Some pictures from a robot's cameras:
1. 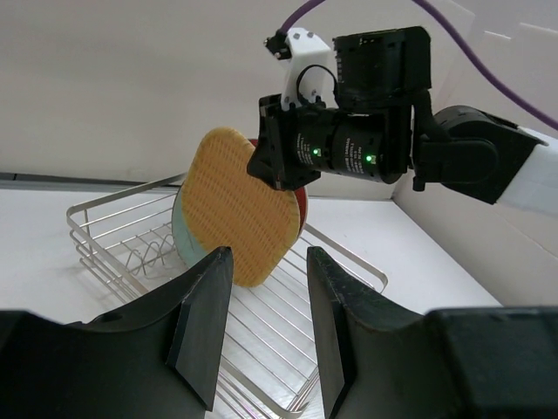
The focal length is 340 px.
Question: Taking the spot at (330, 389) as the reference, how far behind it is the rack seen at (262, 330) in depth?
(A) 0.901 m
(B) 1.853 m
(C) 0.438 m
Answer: (C)

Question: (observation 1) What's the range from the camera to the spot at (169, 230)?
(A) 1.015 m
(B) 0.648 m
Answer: (B)

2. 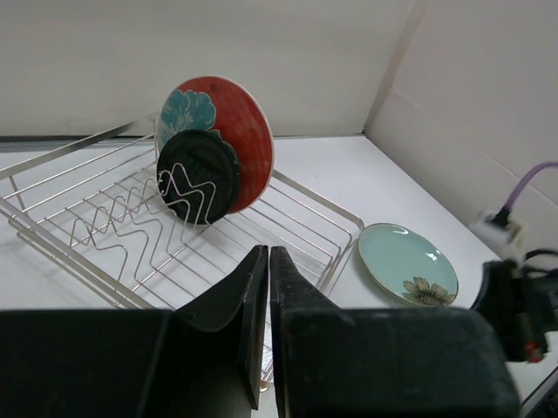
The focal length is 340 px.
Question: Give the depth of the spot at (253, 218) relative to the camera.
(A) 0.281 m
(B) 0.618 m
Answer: (B)

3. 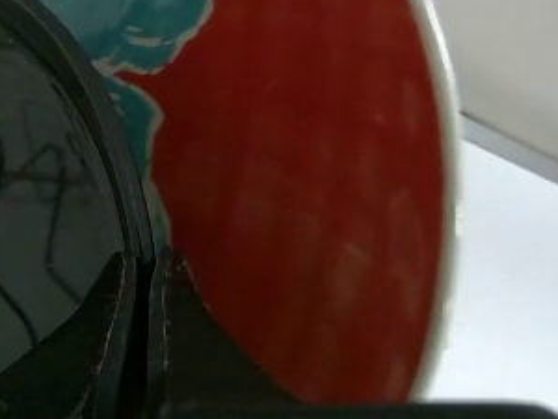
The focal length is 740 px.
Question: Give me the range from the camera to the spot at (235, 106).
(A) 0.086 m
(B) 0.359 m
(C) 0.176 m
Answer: (C)

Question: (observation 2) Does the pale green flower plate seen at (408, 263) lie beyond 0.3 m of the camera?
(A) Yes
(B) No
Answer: (A)

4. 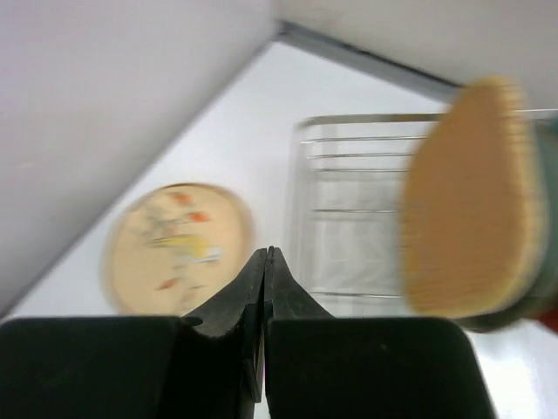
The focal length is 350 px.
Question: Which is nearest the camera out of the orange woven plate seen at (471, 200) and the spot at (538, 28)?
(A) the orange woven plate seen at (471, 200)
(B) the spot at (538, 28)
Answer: (A)

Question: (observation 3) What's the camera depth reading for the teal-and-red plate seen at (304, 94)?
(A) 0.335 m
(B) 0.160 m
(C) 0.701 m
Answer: (B)

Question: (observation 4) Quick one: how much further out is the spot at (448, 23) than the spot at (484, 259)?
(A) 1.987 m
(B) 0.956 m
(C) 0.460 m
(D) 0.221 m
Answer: (D)

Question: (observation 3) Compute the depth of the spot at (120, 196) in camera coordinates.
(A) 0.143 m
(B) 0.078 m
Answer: (A)

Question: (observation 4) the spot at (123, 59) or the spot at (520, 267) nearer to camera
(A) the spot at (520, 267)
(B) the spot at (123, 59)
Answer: (A)

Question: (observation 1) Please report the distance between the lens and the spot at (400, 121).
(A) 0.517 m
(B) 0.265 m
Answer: (B)

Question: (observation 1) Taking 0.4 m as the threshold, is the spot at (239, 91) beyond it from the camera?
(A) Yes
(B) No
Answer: (A)

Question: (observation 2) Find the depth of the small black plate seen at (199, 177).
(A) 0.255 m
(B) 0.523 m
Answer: (B)

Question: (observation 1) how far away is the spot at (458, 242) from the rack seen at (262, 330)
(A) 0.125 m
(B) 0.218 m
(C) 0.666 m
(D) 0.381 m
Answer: (C)

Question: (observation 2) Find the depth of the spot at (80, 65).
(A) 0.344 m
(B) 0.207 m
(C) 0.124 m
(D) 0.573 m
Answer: (D)

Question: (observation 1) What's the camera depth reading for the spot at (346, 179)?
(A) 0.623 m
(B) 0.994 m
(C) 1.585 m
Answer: (B)

